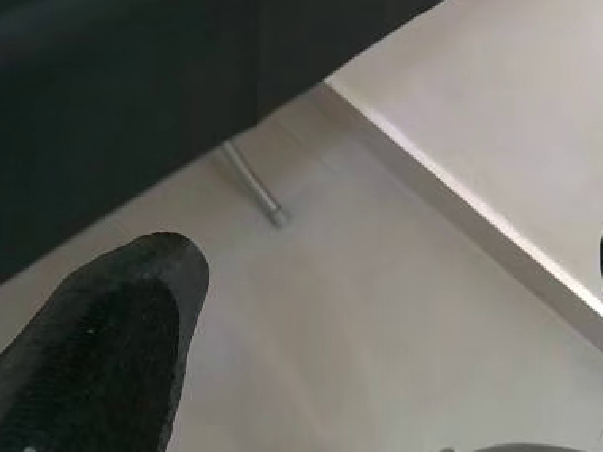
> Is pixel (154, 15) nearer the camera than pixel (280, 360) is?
yes
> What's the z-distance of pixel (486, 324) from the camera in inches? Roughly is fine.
36
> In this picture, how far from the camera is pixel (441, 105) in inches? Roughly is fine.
34
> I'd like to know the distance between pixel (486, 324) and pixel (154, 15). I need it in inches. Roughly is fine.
31
